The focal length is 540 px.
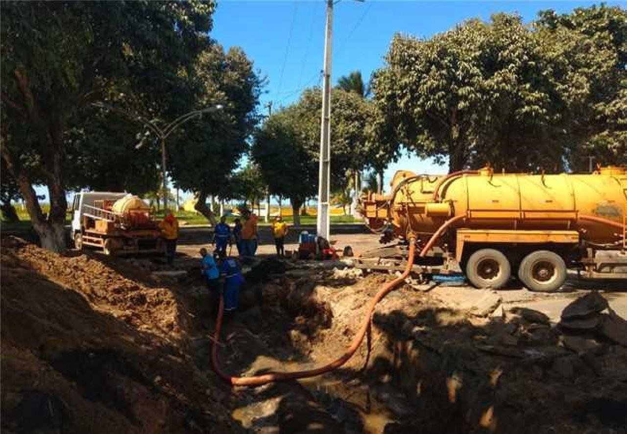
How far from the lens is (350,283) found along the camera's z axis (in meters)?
12.5

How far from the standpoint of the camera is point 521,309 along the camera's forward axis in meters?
8.78

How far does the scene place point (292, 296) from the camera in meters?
13.0

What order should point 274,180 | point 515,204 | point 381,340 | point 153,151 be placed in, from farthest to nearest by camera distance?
point 274,180
point 153,151
point 515,204
point 381,340

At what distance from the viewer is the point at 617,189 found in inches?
479

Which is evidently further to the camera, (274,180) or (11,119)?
(274,180)

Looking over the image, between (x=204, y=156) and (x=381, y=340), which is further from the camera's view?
(x=204, y=156)

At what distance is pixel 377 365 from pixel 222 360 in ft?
9.38

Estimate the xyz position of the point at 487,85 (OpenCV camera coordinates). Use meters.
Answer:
(6.29, -4.75, 19.64)

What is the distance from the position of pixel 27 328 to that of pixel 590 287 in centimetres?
1200

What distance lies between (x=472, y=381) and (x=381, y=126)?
678 inches

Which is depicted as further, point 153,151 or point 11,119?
point 153,151

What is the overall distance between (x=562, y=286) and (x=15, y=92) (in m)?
13.4

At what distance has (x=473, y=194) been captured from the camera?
1240 centimetres

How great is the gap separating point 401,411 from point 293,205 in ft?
107

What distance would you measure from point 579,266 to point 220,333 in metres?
8.24

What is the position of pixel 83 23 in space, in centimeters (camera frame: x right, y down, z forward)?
(-474, -399, 1121)

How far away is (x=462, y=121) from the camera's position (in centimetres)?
2128

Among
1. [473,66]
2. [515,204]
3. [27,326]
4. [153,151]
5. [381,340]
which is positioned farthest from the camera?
[153,151]

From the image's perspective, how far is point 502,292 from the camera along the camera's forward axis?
38.9 feet

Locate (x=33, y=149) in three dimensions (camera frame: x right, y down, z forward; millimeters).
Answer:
(-11148, -2678, 21625)

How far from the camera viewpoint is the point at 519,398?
5887mm

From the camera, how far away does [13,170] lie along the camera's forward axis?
13883 mm
